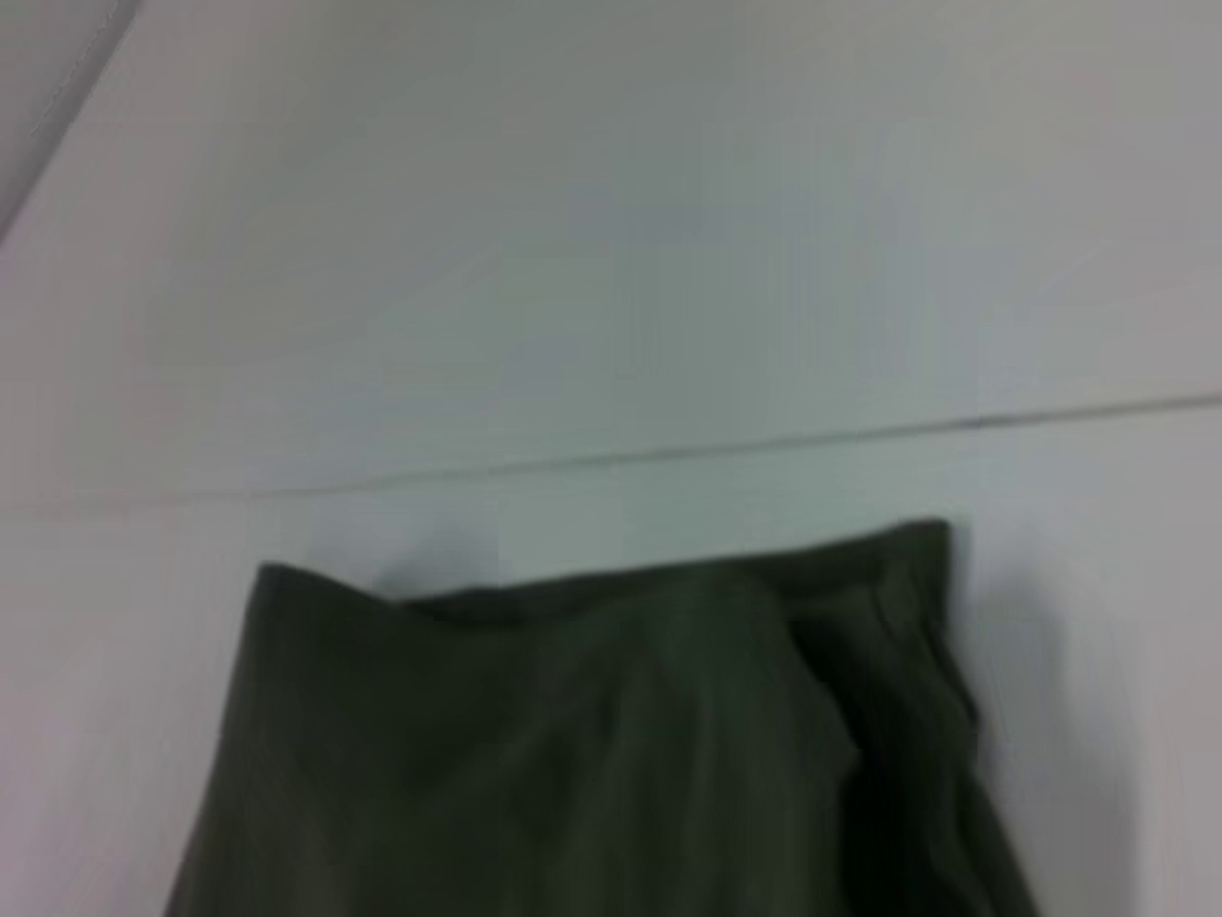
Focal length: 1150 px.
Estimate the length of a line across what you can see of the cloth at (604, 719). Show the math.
True size ≈ 22.3 cm
Edges: (224, 719), (976, 719)
Size in the image = 976 − 224 = 752 px
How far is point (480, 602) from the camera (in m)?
0.404
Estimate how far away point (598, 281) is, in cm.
47.5
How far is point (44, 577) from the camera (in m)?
0.557
